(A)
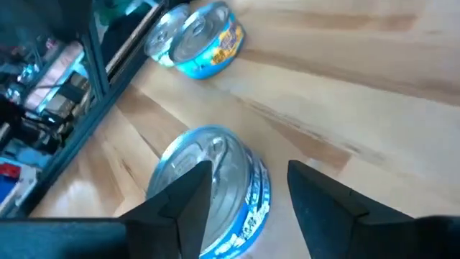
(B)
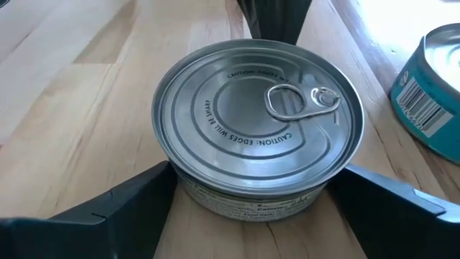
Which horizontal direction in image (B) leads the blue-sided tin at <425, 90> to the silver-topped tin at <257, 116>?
left
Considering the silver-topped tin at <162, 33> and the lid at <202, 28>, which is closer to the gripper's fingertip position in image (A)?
lid
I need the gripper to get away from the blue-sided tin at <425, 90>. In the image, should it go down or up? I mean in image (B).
down
